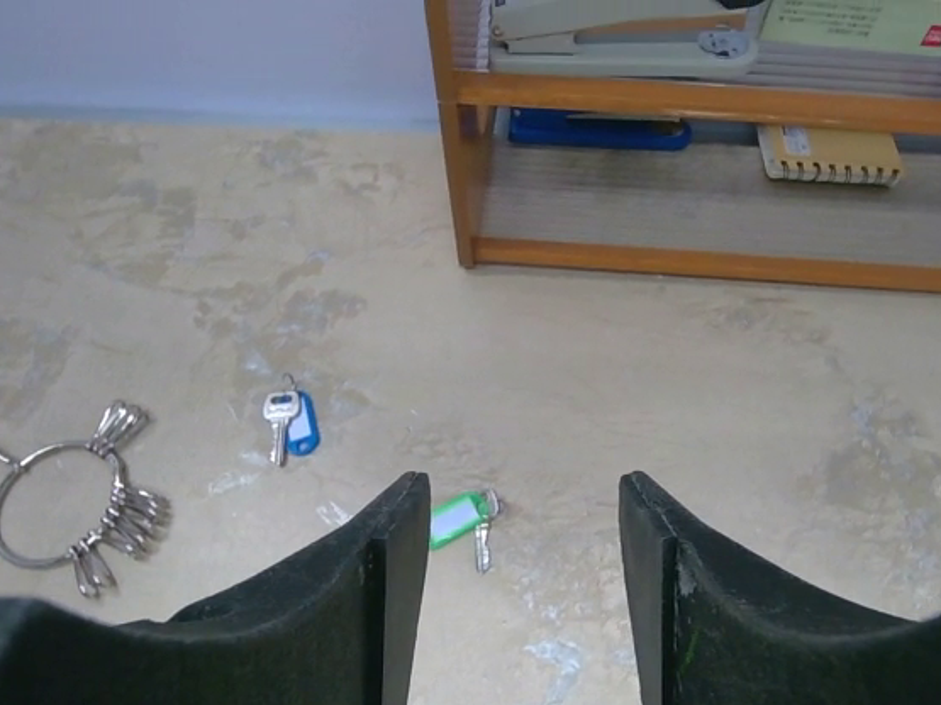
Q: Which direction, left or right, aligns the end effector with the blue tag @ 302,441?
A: Left.
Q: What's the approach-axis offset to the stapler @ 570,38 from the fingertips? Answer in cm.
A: About 30.4 cm.
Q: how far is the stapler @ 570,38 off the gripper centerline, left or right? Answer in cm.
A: Right by 2.3 cm.
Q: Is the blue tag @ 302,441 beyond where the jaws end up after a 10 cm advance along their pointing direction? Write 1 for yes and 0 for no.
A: 1
